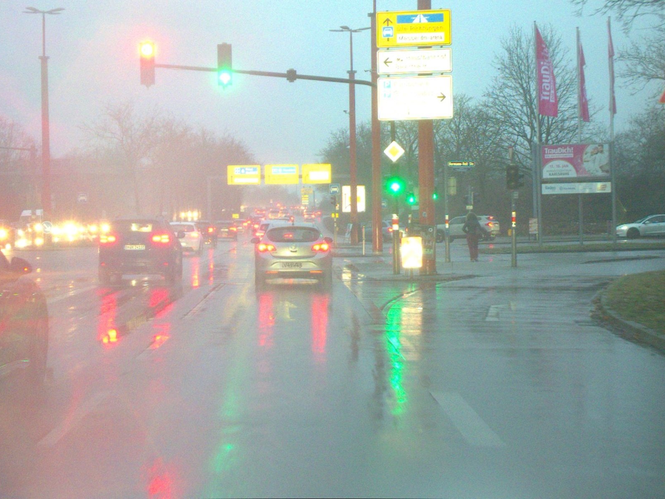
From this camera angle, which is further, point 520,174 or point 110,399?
point 520,174

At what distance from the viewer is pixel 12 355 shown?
8757mm

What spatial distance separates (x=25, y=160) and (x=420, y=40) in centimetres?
3755

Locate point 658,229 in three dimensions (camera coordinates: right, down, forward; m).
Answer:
(4.54, -0.27, 19.86)

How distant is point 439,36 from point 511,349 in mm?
8467

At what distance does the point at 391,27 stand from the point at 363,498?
12.5 m

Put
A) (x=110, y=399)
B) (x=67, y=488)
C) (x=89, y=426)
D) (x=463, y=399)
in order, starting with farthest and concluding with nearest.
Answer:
(x=463, y=399)
(x=110, y=399)
(x=89, y=426)
(x=67, y=488)

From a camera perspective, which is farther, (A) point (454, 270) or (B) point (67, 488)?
(A) point (454, 270)

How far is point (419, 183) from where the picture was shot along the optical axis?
3811cm

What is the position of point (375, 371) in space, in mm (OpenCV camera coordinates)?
(1154, 3259, 38239)

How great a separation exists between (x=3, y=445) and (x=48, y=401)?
266 centimetres

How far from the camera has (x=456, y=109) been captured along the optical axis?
37.7m

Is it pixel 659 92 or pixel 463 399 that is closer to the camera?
pixel 659 92

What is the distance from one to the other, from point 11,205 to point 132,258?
3912 centimetres

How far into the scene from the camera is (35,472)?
8752 millimetres

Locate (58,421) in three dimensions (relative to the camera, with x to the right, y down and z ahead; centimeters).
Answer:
(-210, 131, 1091)

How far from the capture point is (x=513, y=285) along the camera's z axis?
37861 millimetres

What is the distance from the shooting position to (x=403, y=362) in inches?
1422

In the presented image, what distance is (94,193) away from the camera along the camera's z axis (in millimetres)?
77915

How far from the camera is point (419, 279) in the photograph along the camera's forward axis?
36.3 meters

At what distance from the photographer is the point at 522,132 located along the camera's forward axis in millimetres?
37586

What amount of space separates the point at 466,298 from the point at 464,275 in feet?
6.44

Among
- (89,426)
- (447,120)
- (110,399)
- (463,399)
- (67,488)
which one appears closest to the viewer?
(67,488)
